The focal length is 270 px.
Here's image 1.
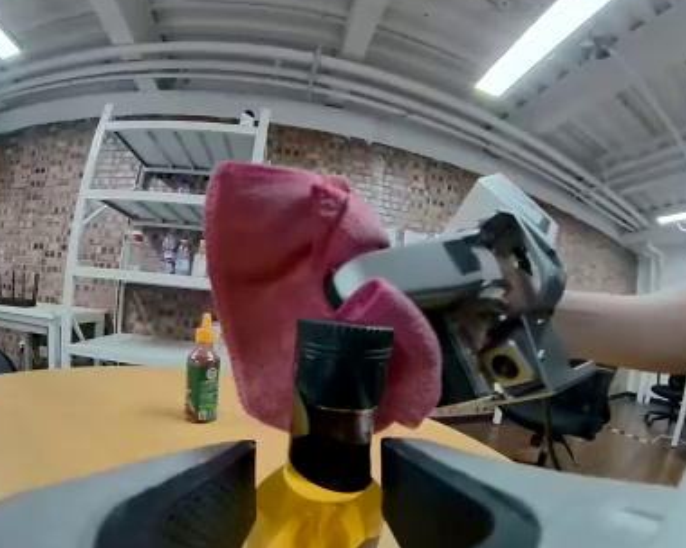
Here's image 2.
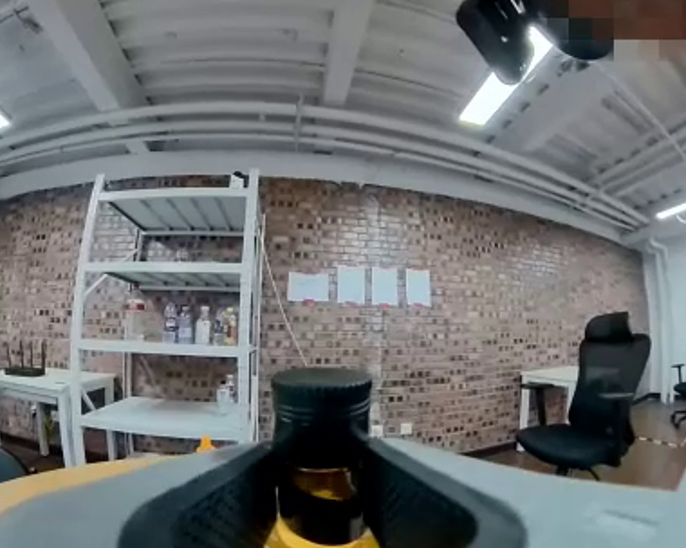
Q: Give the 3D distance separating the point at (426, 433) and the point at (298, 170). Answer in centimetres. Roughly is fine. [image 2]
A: About 245 centimeters.
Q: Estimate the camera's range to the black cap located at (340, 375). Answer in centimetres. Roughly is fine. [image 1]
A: About 8 centimeters.
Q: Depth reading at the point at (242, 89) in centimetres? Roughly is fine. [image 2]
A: About 195 centimeters.
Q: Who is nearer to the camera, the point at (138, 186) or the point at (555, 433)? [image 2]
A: The point at (555, 433).
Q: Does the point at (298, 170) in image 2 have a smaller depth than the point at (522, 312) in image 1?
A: No.
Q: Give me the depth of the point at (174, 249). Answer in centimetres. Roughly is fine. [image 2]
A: About 187 centimeters.
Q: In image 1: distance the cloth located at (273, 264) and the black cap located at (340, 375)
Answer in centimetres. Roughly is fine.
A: About 6 centimeters.
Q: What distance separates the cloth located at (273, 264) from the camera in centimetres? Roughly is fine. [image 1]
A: About 12 centimeters.
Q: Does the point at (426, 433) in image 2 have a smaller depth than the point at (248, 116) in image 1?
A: No.
